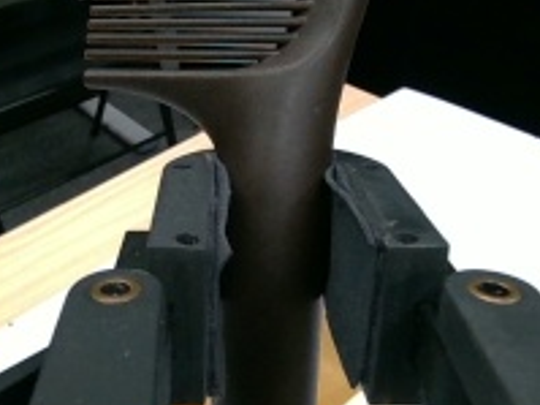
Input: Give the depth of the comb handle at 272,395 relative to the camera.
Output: The comb handle at 272,395 sits about 10.2 centimetres away.
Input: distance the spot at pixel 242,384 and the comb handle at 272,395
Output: Looks like 0.5 centimetres.
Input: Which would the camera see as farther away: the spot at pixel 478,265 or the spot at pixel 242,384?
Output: The spot at pixel 478,265, it's more distant.
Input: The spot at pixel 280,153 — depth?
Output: Maybe 9.7 centimetres.
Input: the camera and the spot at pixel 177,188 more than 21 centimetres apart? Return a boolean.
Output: false
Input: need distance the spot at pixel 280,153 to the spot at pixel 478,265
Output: Straight line: 31.8 centimetres.
